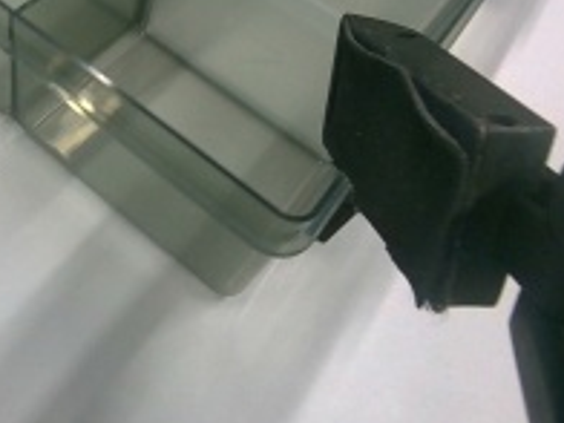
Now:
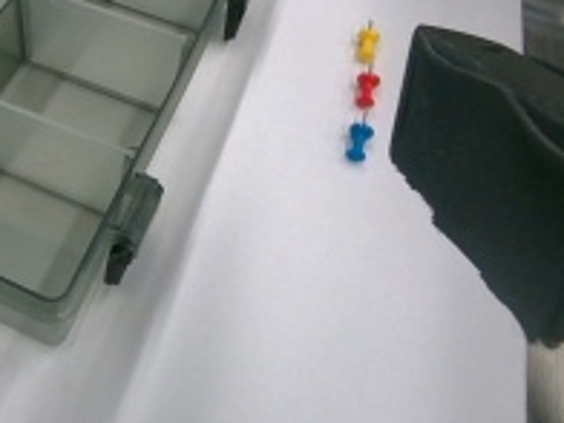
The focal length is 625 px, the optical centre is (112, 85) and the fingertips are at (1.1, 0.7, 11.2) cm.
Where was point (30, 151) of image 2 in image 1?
[240, 38]
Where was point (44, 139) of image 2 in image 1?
[271, 23]
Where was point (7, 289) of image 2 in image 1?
[217, 183]
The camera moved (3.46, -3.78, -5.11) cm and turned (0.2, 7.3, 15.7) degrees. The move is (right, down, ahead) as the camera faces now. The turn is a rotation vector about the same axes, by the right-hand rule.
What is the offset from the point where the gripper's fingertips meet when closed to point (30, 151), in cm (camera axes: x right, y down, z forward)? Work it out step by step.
In image 1: (240, 38)
Lens distortion: small
Corrected for the turn = (240, 38) rotated by (-0.2, -7.3, -15.7) degrees = (143, 19)
Shift in y = 19 − 151 = -132 px
Pixels from centre = 19 − 85 = -66 px
Depth = (focal length × move down − pixels from centre × move ahead) / shift = (625 × (-3.78) − (-66) × (-5.11)) / (-132) = (-2362.5 − 337.26) / (-132) = -2699.76 / (-132) = 20.5 cm
Right of the camera = (x − centre x) × depth / focal length = (30 − 112) × 20.5 / 625 = -2.7 cm
Down from the camera = (y − centre y) × depth / focal length = (151 − 85) × 20.5 / 625 = 2.2 cm
From the fingertips = (right, down, depth) − fingertips = (-2.7, 2.2, 20.5) − (1.1, 0.7, 11.2) = (-3.8, 1.5, 9.3) cm
If I closed now, would that point be between the fingertips? no
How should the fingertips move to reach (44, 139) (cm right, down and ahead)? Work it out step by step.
In image 1: (271, 23)
Lens distortion: small
Corrected for the turn = (271, 23) rotated by (-0.2, -7.3, -15.7) degrees = (168, -3)
Shift in y = -3 − 139 = -142 px
Pixels from centre = -3 − 85 = -88 px
Depth = (focal length × move down − pixels from centre × move ahead) / shift = (625 × (-3.78) − (-88) × (-5.11)) / (-142) = (-2362.5 − 449.68) / (-142) = -2812.18 / (-142) = 19.8 cm
Right of the camera = (x − centre x) × depth / focal length = (44 − 112) × 19.8 / 625 = -2.2 cm
Down from the camera = (y − centre y) × depth / focal length = (139 − 85) × 19.8 / 625 = 1.7 cm
From the fingertips = (right, down, depth) − fingertips = (-2.2, 1.7, 19.8) − (1.1, 0.7, 11.2) = (-3.3, 1.0, 8.6) cm
If I closed now, would that point be between the fingertips? no
